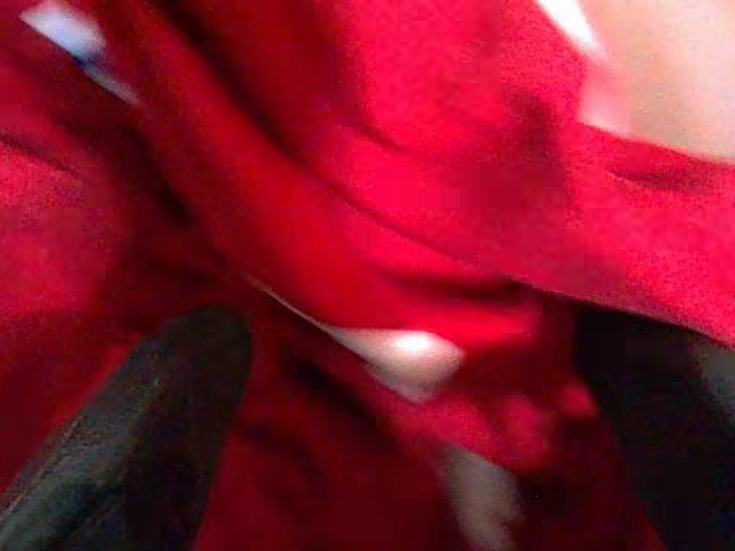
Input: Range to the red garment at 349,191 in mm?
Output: 84
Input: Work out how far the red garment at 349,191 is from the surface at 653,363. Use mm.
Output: 52
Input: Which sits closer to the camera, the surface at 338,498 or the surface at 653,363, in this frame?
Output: surface at 653,363
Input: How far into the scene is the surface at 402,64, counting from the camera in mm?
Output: 79
